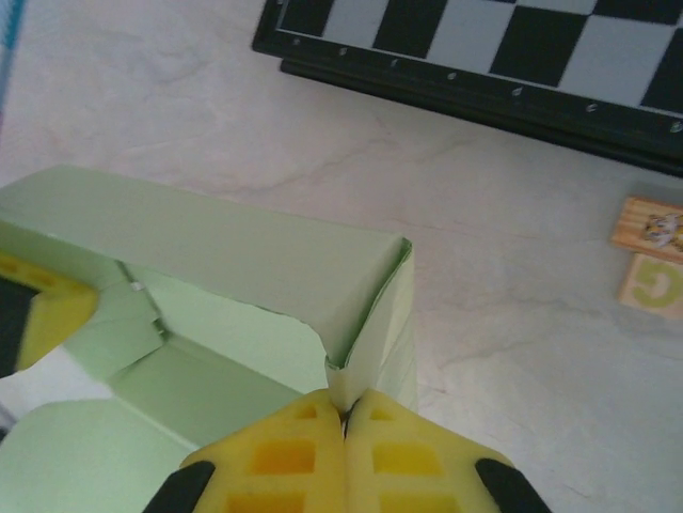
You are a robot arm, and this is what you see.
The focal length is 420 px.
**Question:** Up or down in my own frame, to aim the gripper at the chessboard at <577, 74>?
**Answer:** Up.

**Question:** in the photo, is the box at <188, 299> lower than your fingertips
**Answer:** No.

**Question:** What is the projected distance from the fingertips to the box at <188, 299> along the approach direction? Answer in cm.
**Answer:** 10.5 centimeters.

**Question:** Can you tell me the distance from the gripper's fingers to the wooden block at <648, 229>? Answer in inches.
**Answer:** 9.0 inches.

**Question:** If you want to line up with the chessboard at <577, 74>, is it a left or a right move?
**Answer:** Right.

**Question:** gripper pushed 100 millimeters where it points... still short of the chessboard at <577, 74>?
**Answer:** Yes.

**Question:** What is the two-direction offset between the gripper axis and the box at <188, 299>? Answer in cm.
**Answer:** Left by 7.4 centimeters, down by 3.5 centimeters.

